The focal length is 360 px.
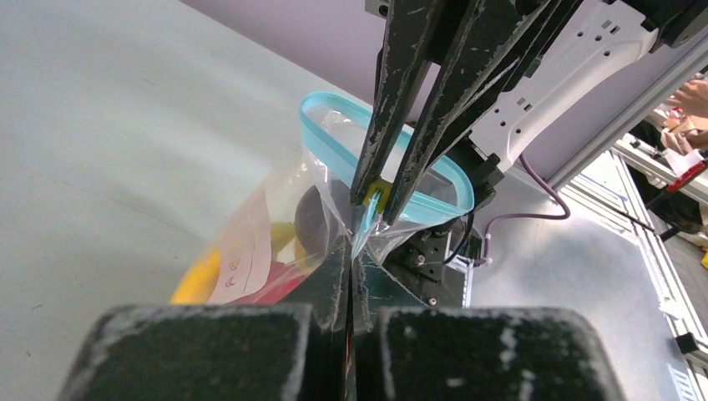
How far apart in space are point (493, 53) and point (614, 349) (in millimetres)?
578

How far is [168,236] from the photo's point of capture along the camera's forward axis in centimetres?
37.0

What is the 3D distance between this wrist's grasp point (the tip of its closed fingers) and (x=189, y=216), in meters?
0.31

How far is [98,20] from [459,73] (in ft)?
2.19

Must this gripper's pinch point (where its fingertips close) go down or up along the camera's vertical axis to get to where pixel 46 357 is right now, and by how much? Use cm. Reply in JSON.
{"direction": "down", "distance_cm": 10.1}

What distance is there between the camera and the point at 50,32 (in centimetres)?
49.7

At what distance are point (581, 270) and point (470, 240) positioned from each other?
22.4cm

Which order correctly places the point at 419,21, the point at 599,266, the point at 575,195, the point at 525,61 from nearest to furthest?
the point at 419,21 < the point at 525,61 < the point at 599,266 < the point at 575,195

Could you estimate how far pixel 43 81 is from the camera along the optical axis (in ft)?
1.43

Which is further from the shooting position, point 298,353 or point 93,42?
point 93,42

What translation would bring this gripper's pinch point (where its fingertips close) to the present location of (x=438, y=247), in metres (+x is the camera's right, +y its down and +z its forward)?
(0.115, 0.046, 0.346)

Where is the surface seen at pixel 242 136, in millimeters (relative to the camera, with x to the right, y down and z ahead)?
(-162, -91, 508)

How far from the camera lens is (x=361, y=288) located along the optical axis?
0.295ft

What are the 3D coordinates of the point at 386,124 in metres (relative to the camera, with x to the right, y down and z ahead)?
(0.010, -0.025, 0.118)

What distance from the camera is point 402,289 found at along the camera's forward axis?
89 millimetres

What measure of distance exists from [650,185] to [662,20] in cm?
91.6

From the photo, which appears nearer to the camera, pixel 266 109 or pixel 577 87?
pixel 577 87

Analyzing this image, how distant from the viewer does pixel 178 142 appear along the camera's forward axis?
456mm

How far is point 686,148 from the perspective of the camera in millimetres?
1145

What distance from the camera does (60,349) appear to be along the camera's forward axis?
27.7 cm

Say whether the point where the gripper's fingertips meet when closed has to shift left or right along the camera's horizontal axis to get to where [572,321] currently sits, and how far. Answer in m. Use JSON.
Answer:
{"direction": "right", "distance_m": 0.022}

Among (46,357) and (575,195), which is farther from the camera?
(575,195)

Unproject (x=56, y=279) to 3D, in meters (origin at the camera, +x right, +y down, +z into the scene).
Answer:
(-0.260, 0.068, 0.307)

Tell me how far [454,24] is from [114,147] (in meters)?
0.44

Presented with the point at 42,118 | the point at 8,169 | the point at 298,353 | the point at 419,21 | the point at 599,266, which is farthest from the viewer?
the point at 599,266

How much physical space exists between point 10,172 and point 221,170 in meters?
0.20

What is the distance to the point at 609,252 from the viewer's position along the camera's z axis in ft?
2.21
